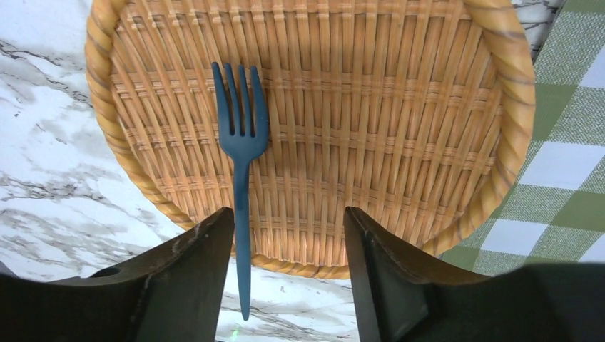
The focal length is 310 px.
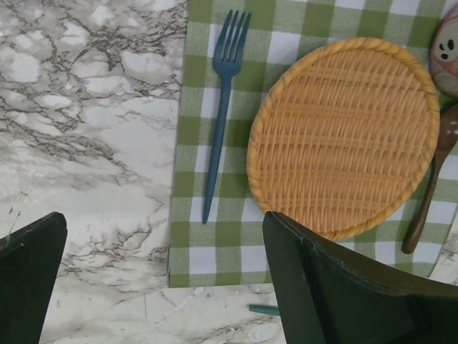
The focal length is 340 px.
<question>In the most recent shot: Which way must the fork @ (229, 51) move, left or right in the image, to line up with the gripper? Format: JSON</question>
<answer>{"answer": "left"}</answer>
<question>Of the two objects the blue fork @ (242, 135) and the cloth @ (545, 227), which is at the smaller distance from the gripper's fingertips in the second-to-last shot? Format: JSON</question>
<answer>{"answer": "blue fork"}</answer>
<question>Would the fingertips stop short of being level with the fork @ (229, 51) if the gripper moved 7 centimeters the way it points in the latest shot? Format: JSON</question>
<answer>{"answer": true}</answer>
